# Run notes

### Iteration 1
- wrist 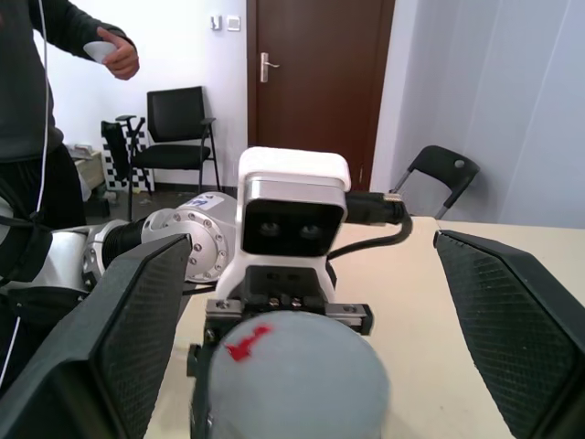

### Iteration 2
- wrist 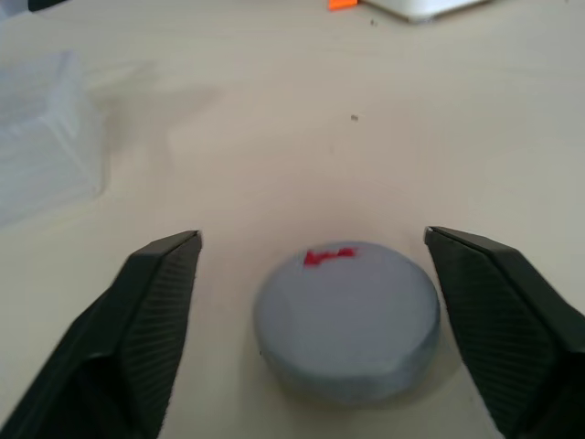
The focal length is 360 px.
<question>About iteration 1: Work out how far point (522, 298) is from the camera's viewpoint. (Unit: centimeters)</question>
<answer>6.6cm.</answer>
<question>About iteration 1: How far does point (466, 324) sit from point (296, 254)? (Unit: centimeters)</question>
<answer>9.1cm.</answer>
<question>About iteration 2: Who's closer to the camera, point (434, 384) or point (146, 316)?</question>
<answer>Point (146, 316).</answer>
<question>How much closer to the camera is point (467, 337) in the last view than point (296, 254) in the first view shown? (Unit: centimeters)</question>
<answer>9.1cm.</answer>
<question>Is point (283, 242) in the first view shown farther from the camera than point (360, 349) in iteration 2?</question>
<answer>Yes.</answer>
